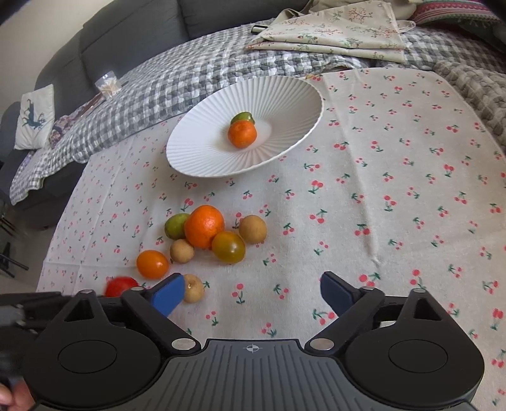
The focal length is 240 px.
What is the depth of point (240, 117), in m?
0.302
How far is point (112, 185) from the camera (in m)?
0.393
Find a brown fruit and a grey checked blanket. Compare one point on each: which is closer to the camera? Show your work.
Brown fruit: at (194, 287), depth: about 20.3 cm
Grey checked blanket: at (190, 79), depth: about 40.7 cm
Comparison: 20.3 < 40.7
Answer: brown fruit
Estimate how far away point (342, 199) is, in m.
0.220
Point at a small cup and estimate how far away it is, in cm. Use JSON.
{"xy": [107, 84], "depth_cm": 54.7}
